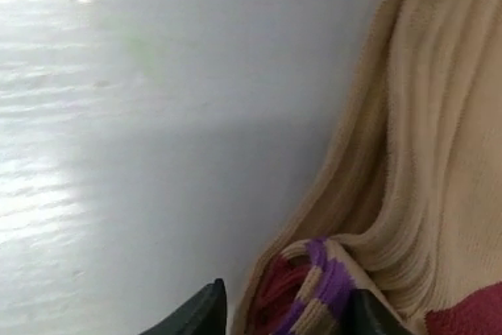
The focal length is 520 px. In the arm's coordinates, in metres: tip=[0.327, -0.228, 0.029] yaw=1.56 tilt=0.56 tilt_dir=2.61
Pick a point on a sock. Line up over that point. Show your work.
Sock: pixel (498, 15)
Going straight down, the gripper lands at: (289, 298)
Offset right in the picture ≈ 0.064 m
Offset up in the picture ≈ 0.077 m
Picture right, in the arm's axes = (cos(yaw), sin(yaw)) = (cos(1.56), sin(1.56)) = (0.011, 1.000)
Picture up, in the arm's axes = (-sin(yaw), cos(yaw)) = (-1.000, 0.011)
Move = offset right × picture right + offset up × picture up = 0.064 × (0.011, 1.000) + 0.077 × (-1.000, 0.011) = (-0.076, 0.065) m
Goal = tip + move = (0.327, -0.228) + (-0.076, 0.065) = (0.251, -0.163) m
Distance to move = √((-0.076)² + 0.065²) = 0.100 m
Lined up before the move (within 0.02 m)? 0.100 ≥ 0.02, so no
